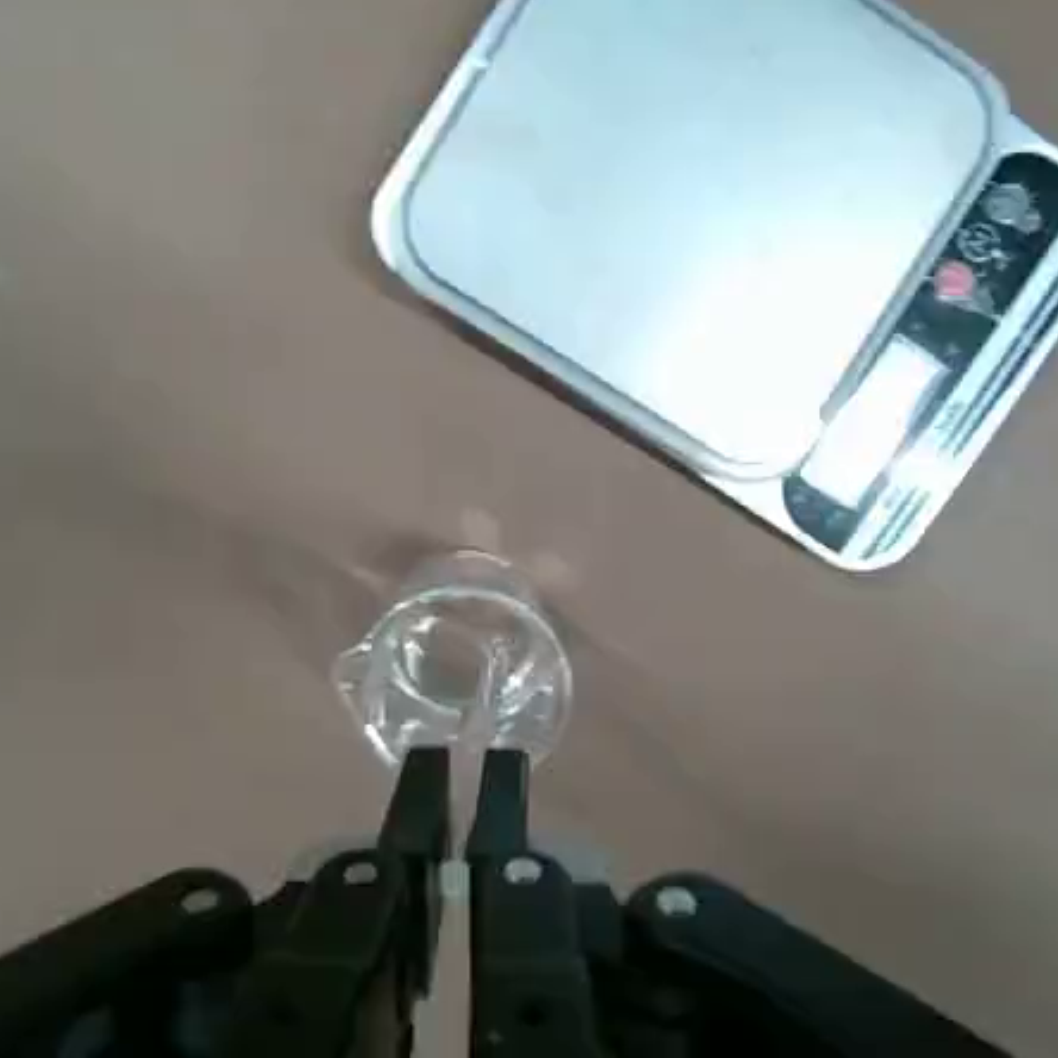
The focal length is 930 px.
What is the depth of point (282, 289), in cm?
30.4
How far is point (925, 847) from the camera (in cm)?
33.5
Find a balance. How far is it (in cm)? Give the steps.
Location: (704, 189)
Edge pixels: (477, 30), (1026, 388)
Size in the image = √((1026 − 477)² + (388 − 30)²) = 655 px
Physical size ≈ 20.3 cm
Depth = focal length × physical size / size in the image = 930 × 20.3 / 655 = 28.8 cm
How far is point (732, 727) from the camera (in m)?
0.327
